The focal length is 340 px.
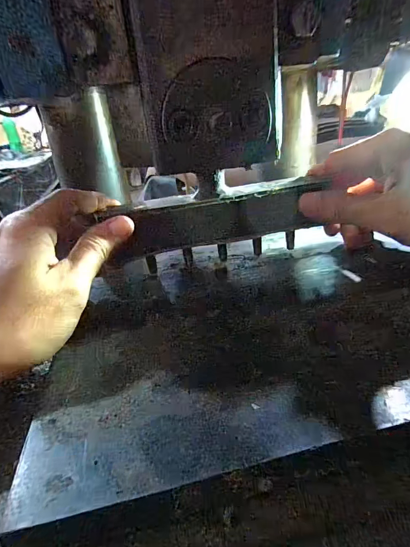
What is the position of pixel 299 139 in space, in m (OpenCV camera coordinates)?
(0.083, -0.119, 0.298)

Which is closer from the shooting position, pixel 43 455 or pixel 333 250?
pixel 43 455

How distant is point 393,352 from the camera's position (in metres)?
0.183

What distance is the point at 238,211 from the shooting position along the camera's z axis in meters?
0.238

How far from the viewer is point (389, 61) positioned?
260 mm

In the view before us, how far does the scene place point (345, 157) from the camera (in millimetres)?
218

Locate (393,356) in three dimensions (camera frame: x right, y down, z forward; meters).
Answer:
(0.100, 0.044, 0.182)

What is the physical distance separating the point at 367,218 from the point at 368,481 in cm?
13.8

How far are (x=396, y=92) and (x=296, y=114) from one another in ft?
0.257

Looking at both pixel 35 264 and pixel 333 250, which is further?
pixel 333 250

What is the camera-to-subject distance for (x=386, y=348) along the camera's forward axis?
18.5 centimetres

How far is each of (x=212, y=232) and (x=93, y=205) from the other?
0.082 meters

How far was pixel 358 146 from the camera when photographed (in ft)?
0.697

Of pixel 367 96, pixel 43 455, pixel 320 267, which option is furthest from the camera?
pixel 367 96

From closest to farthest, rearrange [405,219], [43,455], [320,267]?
[43,455] < [405,219] < [320,267]

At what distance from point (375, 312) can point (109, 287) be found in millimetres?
156

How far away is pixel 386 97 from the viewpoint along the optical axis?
277mm

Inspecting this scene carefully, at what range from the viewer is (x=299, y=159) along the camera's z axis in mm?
302

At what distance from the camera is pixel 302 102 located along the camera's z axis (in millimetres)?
289

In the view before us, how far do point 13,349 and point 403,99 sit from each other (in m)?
0.323

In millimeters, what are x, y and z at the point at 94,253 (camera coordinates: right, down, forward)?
(-61, -11, 187)

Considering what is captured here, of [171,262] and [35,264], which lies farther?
[171,262]

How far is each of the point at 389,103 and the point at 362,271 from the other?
169 millimetres
